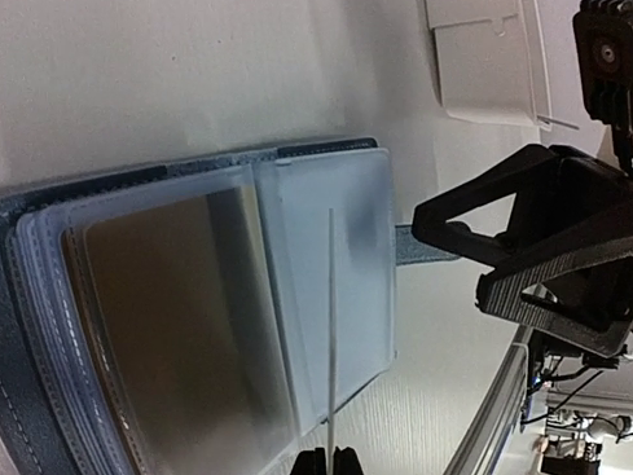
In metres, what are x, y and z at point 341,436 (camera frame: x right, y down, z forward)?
(0.011, 0.090, 0.185)

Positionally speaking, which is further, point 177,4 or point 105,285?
point 177,4

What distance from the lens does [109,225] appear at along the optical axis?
8.8 centimetres

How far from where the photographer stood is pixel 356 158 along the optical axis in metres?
0.164

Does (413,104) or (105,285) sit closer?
(105,285)

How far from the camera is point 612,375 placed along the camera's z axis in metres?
0.711

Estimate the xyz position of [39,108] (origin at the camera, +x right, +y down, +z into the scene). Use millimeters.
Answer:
(-63, -29, 84)

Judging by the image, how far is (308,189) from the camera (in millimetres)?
146

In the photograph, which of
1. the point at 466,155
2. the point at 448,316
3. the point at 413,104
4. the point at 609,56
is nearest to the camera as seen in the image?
the point at 609,56

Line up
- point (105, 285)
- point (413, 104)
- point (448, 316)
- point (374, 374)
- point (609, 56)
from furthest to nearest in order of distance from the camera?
1. point (448, 316)
2. point (413, 104)
3. point (374, 374)
4. point (609, 56)
5. point (105, 285)

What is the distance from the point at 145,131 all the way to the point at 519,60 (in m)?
0.214

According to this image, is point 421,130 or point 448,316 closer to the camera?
point 421,130

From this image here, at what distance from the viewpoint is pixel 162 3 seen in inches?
4.24

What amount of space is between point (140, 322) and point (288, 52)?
0.353 ft

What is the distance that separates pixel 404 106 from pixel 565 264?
12.6cm

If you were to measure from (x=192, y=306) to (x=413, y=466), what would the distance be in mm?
221

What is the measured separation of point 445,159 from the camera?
0.910 feet

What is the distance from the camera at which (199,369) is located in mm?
108

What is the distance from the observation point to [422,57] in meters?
0.247

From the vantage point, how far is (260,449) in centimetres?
12.6

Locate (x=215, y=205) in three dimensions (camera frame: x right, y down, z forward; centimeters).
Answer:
(-2.6, -0.8, 11.2)

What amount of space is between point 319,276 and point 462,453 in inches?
11.63

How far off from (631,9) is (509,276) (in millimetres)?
113
